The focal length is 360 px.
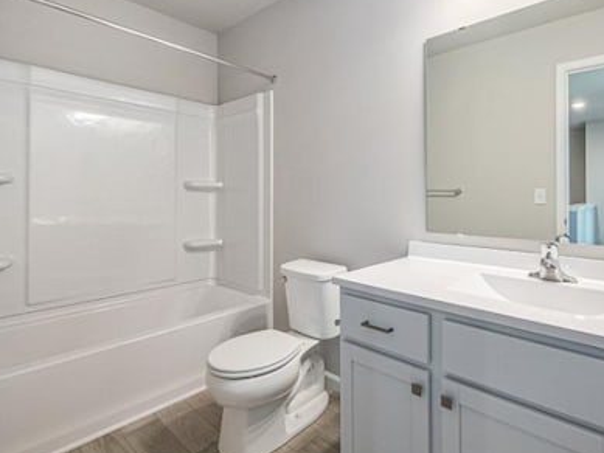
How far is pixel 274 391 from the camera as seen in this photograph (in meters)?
1.65

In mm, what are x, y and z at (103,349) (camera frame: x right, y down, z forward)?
(-926, 585, 1919)

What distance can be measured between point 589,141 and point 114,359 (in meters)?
2.29

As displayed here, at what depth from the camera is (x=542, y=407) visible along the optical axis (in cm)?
84

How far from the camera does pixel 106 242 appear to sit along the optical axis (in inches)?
98.7

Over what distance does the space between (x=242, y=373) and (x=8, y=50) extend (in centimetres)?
220

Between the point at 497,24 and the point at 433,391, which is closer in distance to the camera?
the point at 433,391

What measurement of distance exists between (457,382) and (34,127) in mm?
2494

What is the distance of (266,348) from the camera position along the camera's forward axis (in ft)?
5.75

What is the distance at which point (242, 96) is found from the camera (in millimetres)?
2711

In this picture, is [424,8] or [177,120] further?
[177,120]

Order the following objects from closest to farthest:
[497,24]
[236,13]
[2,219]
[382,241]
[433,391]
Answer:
[433,391], [497,24], [382,241], [2,219], [236,13]

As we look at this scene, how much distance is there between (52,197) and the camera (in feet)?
7.58

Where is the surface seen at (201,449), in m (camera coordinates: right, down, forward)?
(-0.43, 1.01, 1.78)

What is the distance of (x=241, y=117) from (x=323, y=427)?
204 centimetres

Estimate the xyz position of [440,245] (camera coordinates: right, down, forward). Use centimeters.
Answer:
(63, 8, 157)

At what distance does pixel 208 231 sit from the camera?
2.96 meters

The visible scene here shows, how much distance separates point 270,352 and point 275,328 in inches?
32.1

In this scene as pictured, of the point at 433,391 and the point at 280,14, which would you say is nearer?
the point at 433,391

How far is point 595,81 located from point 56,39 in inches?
112

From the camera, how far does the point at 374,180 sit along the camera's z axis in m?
1.85

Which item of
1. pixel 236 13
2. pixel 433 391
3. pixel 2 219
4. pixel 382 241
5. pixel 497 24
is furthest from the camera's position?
pixel 236 13

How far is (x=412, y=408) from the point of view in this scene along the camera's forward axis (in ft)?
3.68
